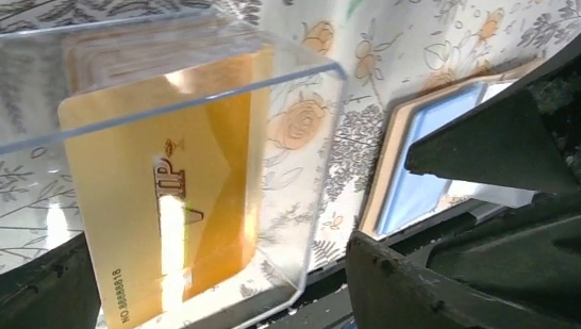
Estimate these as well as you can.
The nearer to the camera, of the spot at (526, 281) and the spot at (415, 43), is the spot at (526, 281).
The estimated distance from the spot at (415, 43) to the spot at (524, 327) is 19.7cm.
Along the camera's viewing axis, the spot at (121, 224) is 12.4cm out.
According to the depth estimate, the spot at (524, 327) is 7.6cm from the camera.
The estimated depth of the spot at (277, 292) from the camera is 29.0cm.
